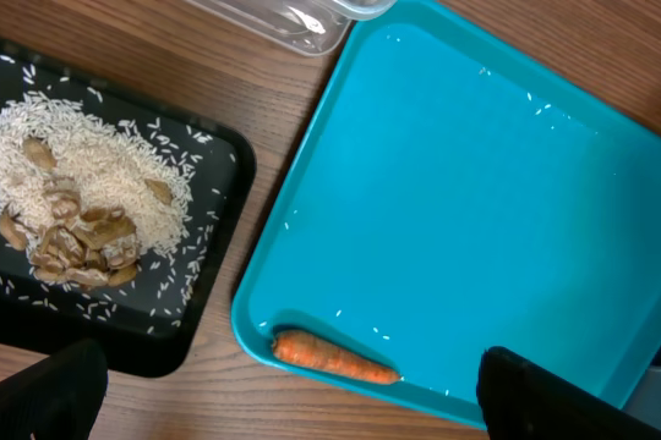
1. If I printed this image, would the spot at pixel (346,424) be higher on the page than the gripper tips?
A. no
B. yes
A
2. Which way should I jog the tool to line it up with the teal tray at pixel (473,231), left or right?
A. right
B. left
A
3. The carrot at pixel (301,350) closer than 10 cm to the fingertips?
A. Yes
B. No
B
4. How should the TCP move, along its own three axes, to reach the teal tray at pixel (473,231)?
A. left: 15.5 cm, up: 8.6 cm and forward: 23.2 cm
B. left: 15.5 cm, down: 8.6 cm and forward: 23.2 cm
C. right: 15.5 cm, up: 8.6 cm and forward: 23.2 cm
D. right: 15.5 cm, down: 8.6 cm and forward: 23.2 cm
D
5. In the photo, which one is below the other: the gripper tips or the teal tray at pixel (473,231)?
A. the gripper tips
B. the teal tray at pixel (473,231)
A
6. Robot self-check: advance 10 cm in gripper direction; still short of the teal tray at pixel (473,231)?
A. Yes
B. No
A
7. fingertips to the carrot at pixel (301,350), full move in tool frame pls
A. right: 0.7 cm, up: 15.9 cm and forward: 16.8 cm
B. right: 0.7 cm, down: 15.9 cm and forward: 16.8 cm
B
